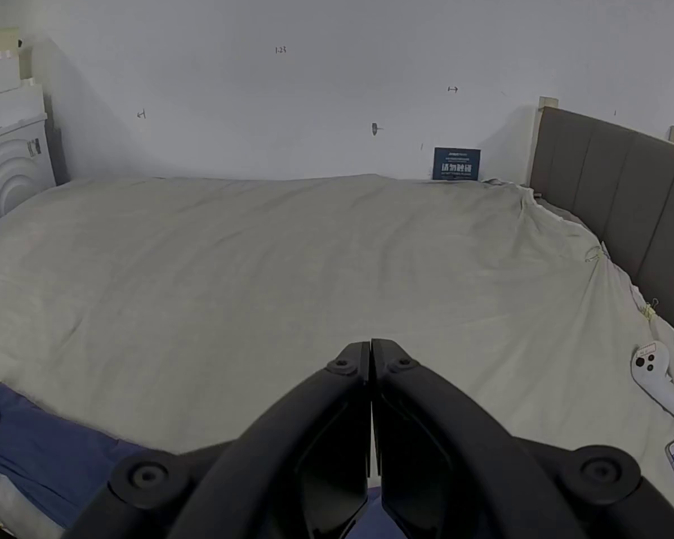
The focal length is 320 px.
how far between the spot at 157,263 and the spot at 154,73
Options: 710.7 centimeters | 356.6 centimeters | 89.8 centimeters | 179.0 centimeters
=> 89.8 centimeters
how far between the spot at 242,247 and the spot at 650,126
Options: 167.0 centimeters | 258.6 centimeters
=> 167.0 centimeters
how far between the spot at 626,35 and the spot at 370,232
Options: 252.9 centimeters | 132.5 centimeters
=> 132.5 centimeters
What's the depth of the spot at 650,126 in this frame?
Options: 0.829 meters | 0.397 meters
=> 0.829 meters
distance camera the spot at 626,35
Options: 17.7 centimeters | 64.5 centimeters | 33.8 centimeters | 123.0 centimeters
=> 64.5 centimeters
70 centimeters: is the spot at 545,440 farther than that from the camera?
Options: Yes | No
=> No
